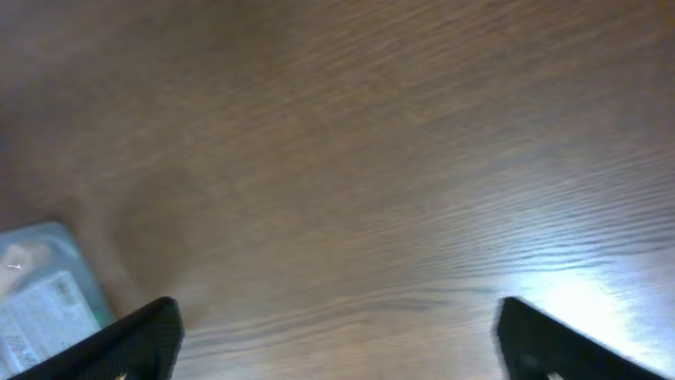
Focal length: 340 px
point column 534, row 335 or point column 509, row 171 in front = point column 534, row 335
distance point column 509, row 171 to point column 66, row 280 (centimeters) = 35
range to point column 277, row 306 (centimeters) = 28
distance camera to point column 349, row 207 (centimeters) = 25
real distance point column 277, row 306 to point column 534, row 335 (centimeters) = 23
